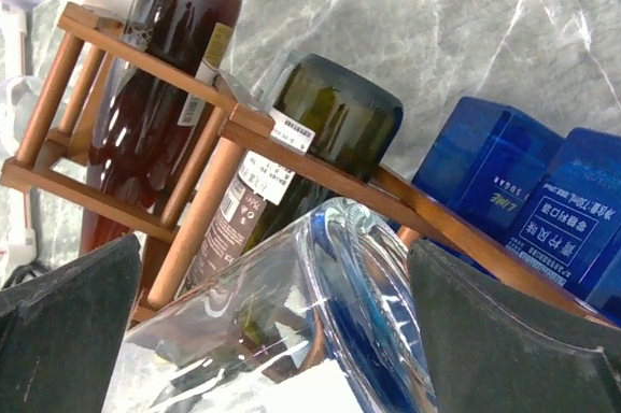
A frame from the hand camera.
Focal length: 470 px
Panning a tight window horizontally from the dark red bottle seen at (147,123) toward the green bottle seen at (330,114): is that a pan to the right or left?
Right.

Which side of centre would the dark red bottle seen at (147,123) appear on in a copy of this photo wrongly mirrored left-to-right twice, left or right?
Left.

